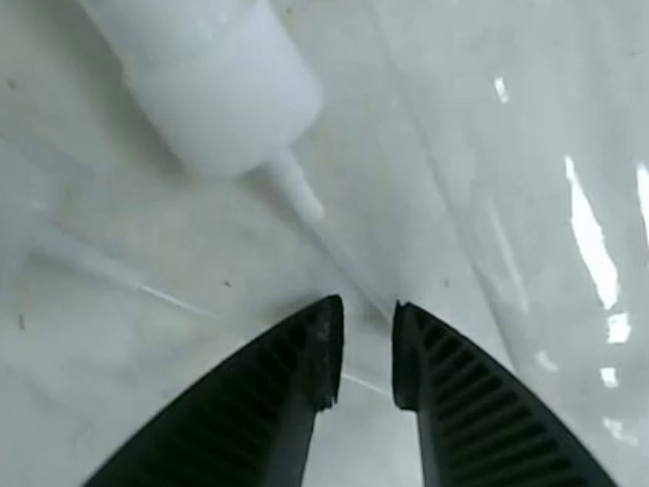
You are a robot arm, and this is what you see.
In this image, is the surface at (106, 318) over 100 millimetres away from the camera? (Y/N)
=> Y.
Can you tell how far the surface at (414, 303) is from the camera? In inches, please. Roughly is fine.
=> 5
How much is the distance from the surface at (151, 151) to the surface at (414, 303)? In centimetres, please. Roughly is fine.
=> 6
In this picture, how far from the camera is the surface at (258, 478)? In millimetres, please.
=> 90
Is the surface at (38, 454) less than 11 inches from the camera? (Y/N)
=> Y.
